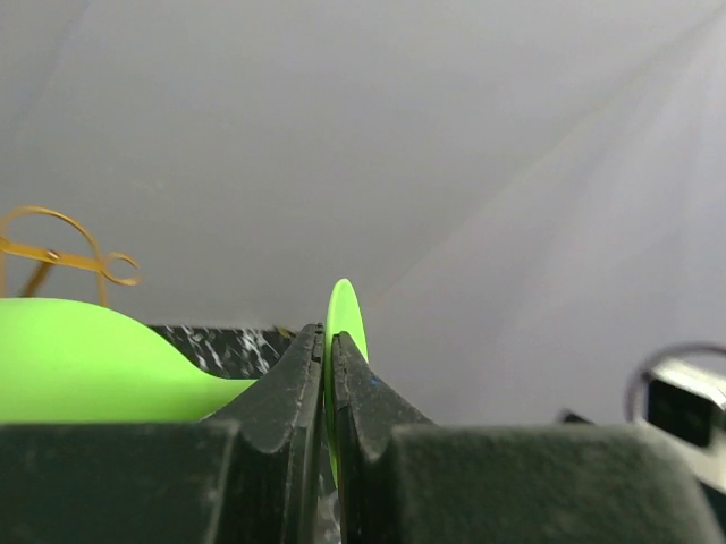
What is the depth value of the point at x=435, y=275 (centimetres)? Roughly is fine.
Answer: 107
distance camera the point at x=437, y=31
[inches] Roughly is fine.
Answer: 25
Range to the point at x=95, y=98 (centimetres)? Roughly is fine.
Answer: 50
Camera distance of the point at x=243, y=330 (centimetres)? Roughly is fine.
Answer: 99
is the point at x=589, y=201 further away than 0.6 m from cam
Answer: yes
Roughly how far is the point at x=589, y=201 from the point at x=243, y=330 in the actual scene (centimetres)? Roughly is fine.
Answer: 69
